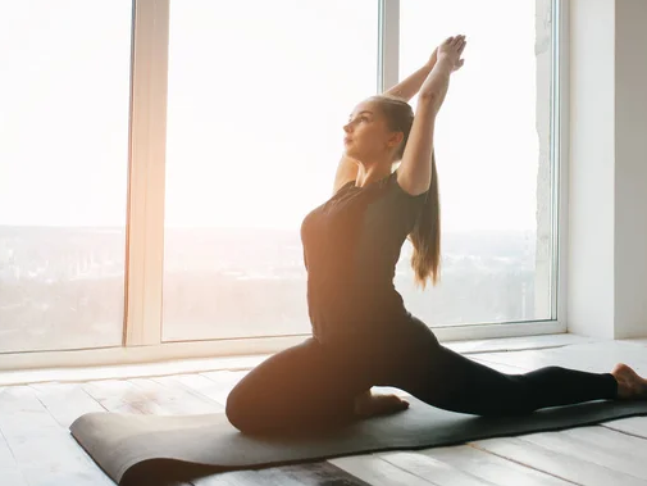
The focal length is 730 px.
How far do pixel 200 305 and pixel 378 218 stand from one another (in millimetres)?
1447

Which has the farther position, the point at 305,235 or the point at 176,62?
the point at 176,62

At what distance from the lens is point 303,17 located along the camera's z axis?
3.26 metres

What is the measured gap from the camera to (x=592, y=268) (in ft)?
12.7

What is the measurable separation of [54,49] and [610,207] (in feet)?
8.99

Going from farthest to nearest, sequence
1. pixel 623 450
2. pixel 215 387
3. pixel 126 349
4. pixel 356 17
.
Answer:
1. pixel 356 17
2. pixel 126 349
3. pixel 215 387
4. pixel 623 450

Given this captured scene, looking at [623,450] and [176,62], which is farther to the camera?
[176,62]

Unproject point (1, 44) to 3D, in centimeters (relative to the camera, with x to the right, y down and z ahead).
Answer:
(-115, -71, 265)

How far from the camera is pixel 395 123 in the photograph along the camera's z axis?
6.09ft

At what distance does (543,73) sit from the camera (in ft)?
13.3

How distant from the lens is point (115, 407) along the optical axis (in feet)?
6.87

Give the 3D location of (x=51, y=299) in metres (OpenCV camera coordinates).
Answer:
(-1.02, 0.21, 2.76)

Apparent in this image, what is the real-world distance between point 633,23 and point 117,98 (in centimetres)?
267

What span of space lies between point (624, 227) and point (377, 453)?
2654 millimetres

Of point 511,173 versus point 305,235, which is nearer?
point 305,235

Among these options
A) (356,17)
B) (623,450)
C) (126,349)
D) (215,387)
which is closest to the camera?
(623,450)

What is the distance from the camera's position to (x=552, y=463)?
1.55 meters

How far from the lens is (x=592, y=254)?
3.88 m

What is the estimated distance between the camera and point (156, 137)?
2892mm

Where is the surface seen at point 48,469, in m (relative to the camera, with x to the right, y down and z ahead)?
(-0.56, 0.46, 1.49)

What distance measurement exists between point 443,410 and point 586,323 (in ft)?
7.09

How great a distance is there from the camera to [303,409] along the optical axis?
178cm

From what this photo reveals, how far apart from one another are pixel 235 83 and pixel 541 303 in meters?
2.06
